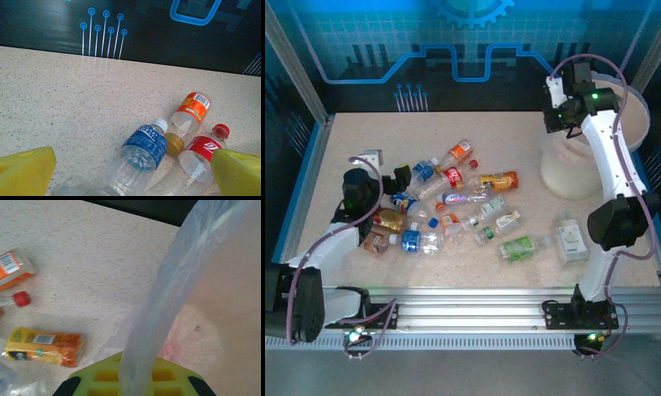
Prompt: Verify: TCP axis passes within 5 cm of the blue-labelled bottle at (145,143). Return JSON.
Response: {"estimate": false}

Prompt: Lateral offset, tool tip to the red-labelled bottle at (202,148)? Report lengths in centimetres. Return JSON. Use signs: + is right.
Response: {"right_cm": 11.0}

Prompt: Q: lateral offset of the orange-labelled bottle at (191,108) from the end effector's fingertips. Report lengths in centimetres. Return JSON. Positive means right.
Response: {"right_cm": 11.7}

